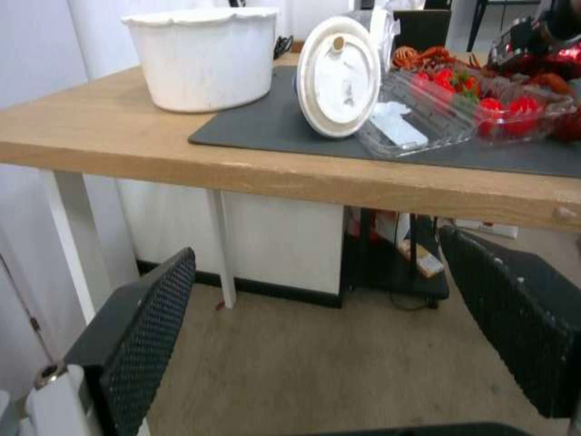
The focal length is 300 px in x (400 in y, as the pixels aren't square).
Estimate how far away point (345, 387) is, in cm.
93.5
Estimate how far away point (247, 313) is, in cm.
114.7
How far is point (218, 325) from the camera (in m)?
1.114
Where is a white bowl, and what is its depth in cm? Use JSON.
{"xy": [206, 58], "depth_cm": 37.3}
